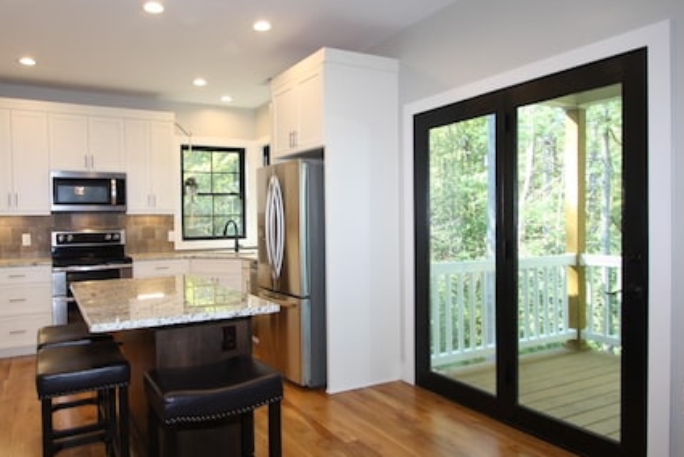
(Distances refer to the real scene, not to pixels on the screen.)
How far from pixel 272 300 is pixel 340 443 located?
137 centimetres

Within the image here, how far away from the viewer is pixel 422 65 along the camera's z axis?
3698 mm

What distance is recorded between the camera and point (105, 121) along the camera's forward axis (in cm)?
494

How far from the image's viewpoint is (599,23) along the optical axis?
2.66m

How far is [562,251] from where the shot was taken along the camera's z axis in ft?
9.78

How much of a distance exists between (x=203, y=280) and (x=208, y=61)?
7.37 feet

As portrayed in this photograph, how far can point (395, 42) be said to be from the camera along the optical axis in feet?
12.9

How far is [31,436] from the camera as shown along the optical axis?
2.72 metres

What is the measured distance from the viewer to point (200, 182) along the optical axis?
231 inches

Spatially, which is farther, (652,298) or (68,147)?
(68,147)

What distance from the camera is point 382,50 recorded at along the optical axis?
160 inches

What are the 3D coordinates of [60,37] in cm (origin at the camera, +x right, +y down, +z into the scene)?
(-217, -147, 356)

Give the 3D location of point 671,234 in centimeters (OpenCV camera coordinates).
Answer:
(145, 3, 240)

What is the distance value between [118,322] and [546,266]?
2.44 meters

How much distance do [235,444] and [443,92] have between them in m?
2.62

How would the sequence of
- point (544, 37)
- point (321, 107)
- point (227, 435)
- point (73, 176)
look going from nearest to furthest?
1. point (227, 435)
2. point (544, 37)
3. point (321, 107)
4. point (73, 176)

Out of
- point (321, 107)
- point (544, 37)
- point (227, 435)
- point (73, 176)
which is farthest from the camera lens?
point (73, 176)

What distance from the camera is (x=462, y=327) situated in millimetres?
3649

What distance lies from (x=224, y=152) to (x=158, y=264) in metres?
1.74

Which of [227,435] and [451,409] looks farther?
[451,409]

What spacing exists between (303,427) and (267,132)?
3785mm

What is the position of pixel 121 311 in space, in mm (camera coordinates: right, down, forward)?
(-931, 350, 1966)

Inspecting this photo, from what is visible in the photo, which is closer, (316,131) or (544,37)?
(544,37)
